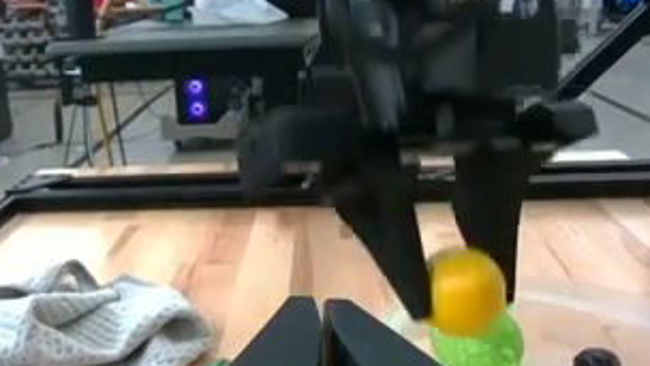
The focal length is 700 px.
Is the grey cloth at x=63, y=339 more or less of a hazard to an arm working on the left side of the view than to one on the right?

More.

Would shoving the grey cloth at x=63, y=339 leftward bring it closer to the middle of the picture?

No.

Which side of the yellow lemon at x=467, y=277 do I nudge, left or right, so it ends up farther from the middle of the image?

Left.

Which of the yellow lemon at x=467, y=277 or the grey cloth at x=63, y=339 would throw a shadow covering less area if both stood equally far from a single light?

The yellow lemon.

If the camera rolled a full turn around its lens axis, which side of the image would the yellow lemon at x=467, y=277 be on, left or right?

Right.

